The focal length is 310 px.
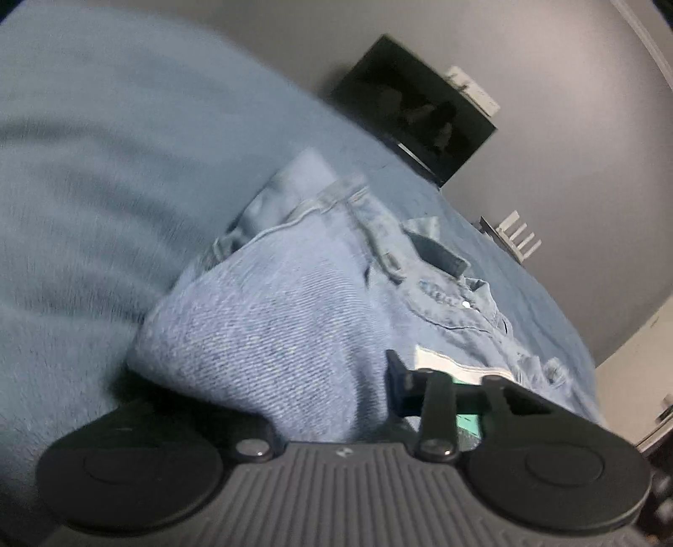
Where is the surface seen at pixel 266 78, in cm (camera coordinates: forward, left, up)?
(55.1, 16.6, 43.4)

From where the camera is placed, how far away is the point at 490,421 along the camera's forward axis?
7.0cm

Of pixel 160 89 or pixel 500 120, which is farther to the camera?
pixel 500 120

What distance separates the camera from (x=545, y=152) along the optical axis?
143.6cm

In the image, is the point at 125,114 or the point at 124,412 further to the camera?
the point at 125,114

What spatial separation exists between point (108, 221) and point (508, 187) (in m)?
1.860

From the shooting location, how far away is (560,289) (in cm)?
174.2

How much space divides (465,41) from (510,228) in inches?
44.32

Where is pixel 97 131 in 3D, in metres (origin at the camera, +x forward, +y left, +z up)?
(0.135, 0.156, 0.096)

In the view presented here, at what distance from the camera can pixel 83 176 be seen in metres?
0.112

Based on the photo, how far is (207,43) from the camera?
49.4 centimetres

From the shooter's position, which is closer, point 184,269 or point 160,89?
point 184,269

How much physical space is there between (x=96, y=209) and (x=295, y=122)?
393mm

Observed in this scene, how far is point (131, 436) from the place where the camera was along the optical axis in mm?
54

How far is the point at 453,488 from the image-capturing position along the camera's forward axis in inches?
1.89

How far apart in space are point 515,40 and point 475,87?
441 mm

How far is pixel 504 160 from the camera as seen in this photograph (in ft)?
4.946
